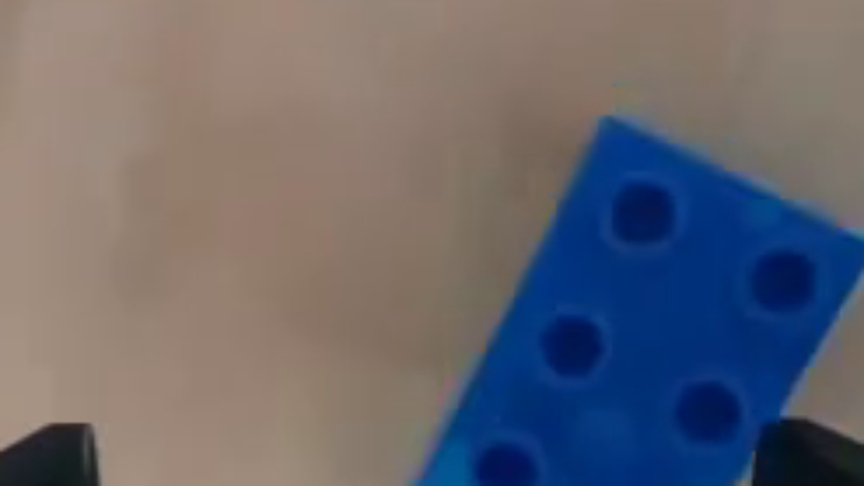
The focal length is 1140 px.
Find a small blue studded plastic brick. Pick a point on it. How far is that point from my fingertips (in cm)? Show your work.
Where the fingertips would meet: at (447, 478), depth ≈ 11.0 cm
Small blue studded plastic brick: at (687, 288), depth ≈ 11.8 cm
Ahead = object depth − fingertip depth = 11.8 − 11.0 = 0.8 cm
Right of the fingertips ≈ 2.6 cm
Down from the fingertips ≈ -1.8 cm
Distance = √(ahead² + right² + down²) = √(0.8² + 2.6² + (-1.8)²) = 3.3 cm
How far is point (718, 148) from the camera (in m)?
0.13
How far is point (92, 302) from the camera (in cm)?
15.2
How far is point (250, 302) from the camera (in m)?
0.15
